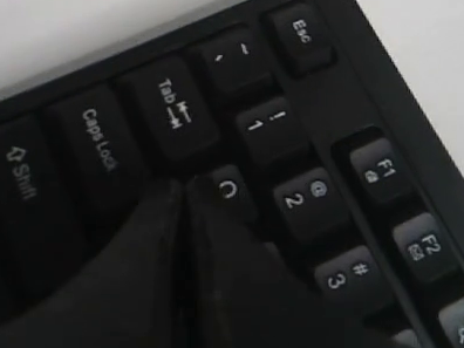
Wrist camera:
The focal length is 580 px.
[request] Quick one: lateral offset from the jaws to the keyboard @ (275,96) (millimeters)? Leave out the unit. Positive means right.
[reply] 23
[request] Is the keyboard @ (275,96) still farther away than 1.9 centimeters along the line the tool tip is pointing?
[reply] yes
